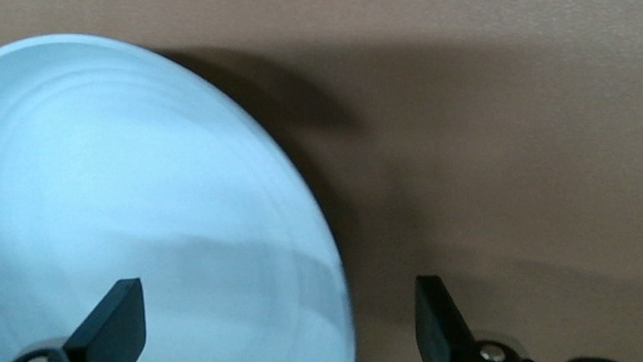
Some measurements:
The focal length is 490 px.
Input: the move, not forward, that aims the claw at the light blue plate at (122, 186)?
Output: Left 0.068 m, up 0.024 m.
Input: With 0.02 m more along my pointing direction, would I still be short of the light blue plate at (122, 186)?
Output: Yes.
